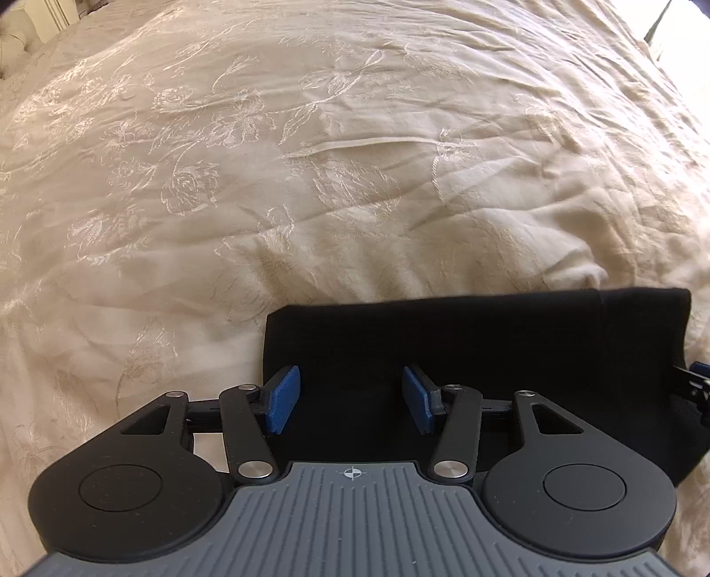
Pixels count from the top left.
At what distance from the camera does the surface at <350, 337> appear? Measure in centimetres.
15.0 centimetres

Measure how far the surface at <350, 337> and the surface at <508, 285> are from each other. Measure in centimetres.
10.0 centimetres

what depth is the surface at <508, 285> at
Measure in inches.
7.1 inches

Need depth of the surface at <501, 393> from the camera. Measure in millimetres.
143 millimetres

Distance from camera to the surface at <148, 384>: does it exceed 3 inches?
yes

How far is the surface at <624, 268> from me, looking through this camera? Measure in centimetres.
18.2 centimetres

